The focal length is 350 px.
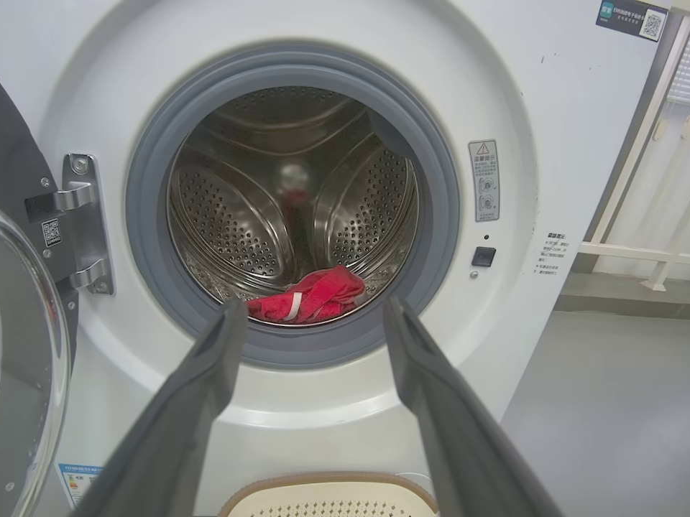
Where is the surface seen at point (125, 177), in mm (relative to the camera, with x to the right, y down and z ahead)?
(-198, -74, 298)

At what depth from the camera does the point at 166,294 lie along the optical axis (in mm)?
350

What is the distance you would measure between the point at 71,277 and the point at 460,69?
1.258ft

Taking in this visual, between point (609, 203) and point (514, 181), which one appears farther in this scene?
point (609, 203)

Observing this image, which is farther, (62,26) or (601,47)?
(601,47)

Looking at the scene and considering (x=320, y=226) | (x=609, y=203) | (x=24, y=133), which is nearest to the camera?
(x=24, y=133)

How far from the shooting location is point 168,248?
360 mm

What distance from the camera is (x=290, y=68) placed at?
0.281 metres

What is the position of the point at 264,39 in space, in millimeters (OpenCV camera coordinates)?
(-64, -176, 270)

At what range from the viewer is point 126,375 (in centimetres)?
36.3

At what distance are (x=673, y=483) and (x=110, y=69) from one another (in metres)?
1.126

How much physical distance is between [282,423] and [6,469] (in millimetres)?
284

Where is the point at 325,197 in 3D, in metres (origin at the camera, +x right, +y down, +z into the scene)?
(-0.037, -0.119, 0.686)

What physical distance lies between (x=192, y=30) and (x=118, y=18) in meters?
0.055

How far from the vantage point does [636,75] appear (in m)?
0.317

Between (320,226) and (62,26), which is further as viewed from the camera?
(320,226)

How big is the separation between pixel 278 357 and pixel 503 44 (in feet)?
1.237

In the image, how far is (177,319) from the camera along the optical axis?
0.362m

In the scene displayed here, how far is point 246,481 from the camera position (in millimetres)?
459

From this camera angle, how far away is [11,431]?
19.3cm

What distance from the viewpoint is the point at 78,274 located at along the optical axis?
0.292 metres

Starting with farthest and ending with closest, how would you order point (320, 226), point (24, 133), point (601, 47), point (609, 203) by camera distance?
point (609, 203)
point (320, 226)
point (601, 47)
point (24, 133)

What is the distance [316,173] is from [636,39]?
0.469 metres
